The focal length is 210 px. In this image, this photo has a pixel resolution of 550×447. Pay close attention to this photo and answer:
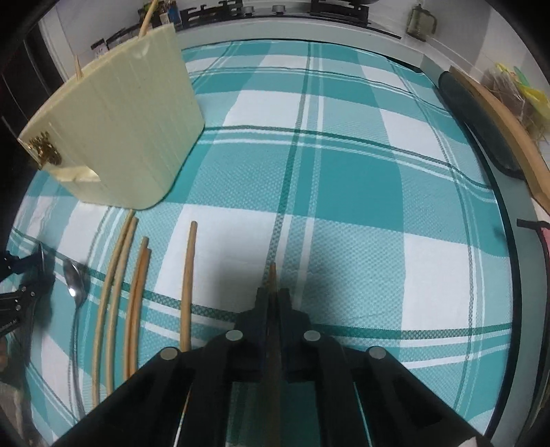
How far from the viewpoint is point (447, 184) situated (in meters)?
0.156

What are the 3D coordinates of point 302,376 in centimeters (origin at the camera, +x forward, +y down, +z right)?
(6.7, 5.3, 1.2)

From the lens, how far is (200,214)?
157 mm

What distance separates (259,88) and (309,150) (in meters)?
0.135

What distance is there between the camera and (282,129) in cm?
18.9

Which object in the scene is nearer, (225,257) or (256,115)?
(225,257)

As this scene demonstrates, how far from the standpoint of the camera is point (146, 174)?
0.446ft

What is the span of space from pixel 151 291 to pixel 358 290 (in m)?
0.147

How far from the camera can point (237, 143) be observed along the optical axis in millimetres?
184

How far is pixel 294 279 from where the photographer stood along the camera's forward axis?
13.5cm

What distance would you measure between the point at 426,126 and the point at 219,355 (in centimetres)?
31.9

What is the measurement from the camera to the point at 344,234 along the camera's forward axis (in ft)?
0.472

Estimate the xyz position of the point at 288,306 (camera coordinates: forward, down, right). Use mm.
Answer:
(102, 35, 9)

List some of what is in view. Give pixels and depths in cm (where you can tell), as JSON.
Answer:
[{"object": "holder", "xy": [131, 131], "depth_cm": 10.4}, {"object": "wooden board", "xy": [498, 120]}, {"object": "small spoon", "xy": [74, 279]}, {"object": "single chopstick", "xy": [272, 275], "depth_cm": 13.4}]

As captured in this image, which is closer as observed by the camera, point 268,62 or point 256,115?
point 256,115

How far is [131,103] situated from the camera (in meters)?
0.093

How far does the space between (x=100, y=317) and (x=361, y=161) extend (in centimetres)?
26.4

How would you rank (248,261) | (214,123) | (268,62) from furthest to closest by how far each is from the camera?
(268,62), (214,123), (248,261)
